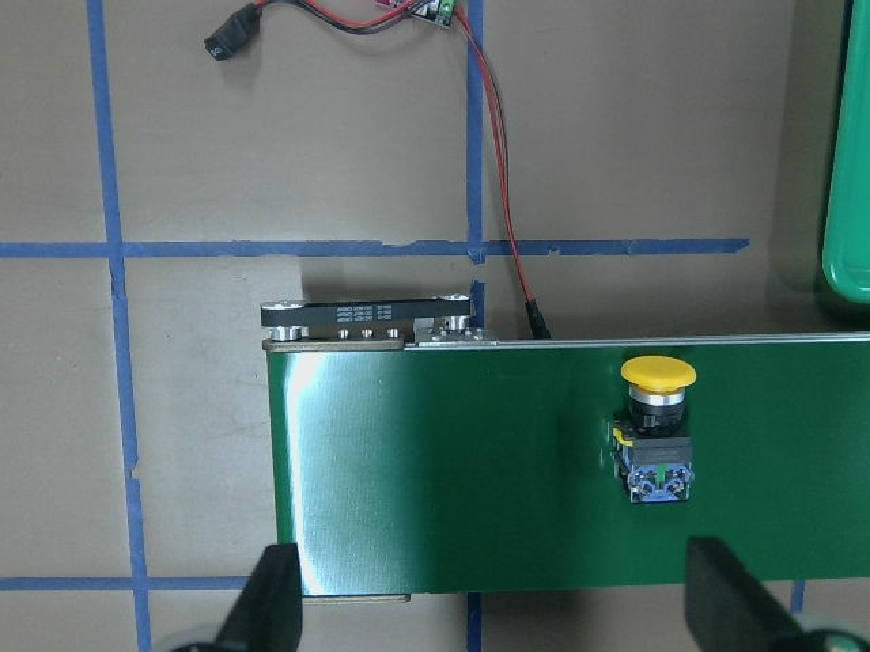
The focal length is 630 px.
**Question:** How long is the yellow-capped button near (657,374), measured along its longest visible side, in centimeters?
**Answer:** ~4.0 centimeters

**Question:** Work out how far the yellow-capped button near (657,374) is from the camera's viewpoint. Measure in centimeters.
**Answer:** ~34.4 centimeters

